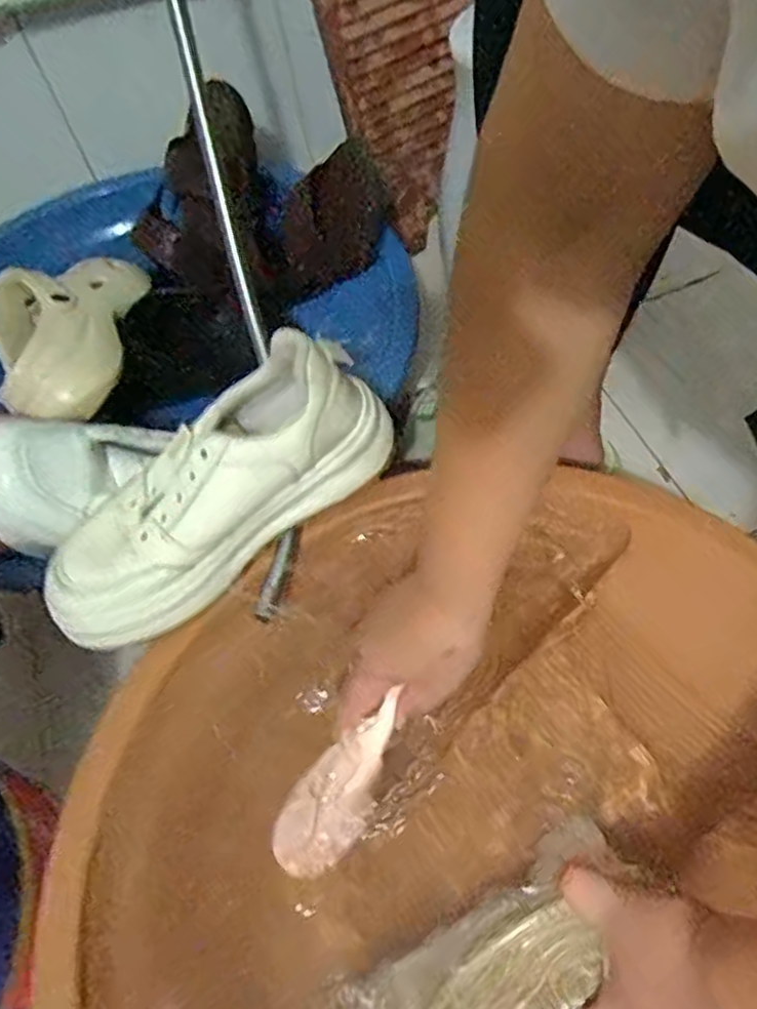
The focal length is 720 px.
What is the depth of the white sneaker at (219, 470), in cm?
45.7
